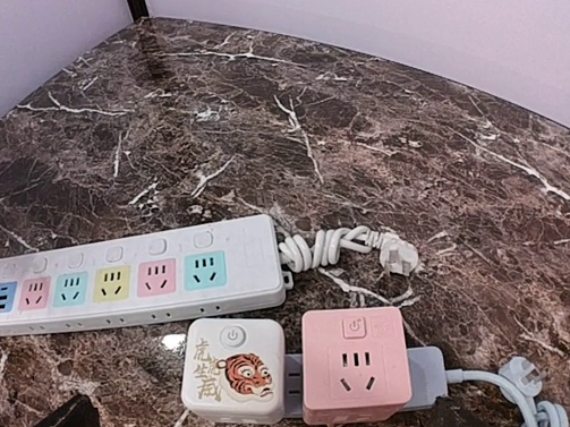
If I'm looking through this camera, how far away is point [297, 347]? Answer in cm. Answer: 29
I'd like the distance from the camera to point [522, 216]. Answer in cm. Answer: 36
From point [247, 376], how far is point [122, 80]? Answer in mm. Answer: 542
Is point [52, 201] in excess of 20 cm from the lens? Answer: yes
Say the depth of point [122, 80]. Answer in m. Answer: 0.57
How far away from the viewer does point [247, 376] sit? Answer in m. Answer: 0.20
